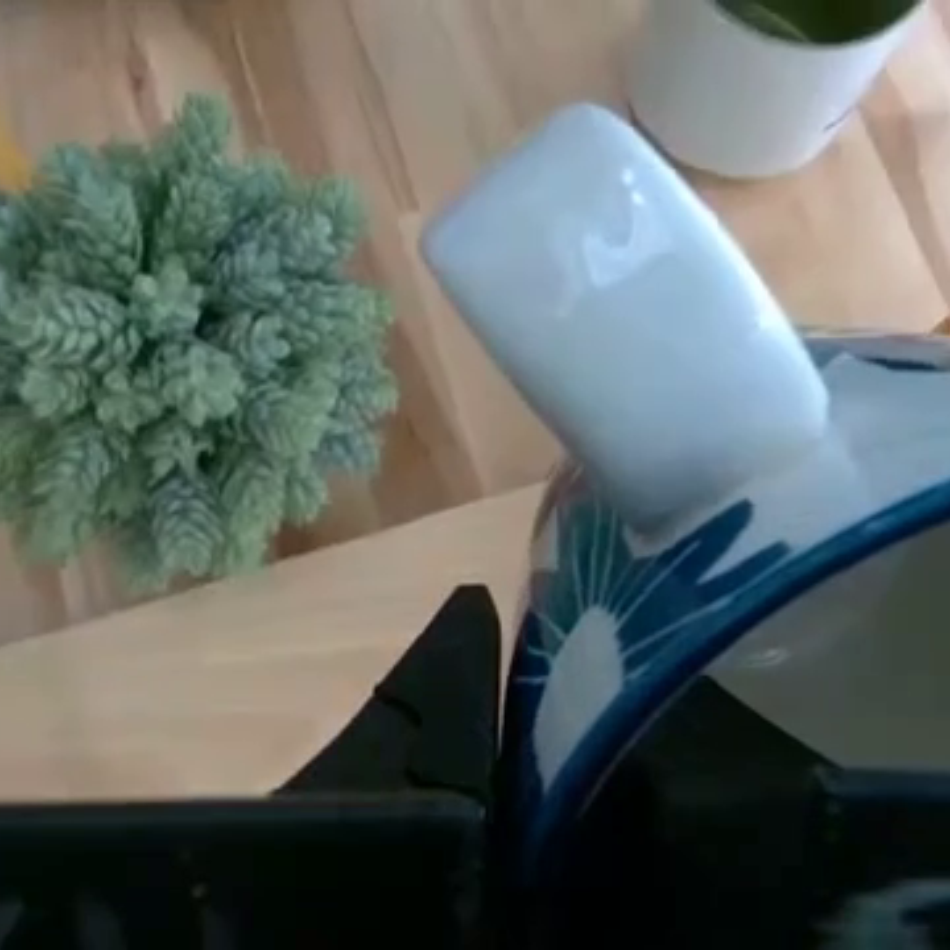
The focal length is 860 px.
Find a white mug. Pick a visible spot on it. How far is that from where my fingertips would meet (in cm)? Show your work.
Where the fingertips would meet: at (522, 620), depth ≈ 10.9 cm
White mug: at (748, 77), depth ≈ 31.9 cm
Forward = object depth - fingertip depth = 31.9 - 10.9 = 21.0 cm
Right of the fingertips ≈ 10.5 cm
Down from the fingertips ≈ -16.7 cm
Straight-line distance = √(forward² + right² + down²) = √(21.0² + 10.5² + (-16.7)²) = 28.8 cm
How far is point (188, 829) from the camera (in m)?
0.035
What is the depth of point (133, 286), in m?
0.228
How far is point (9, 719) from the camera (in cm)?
29.1
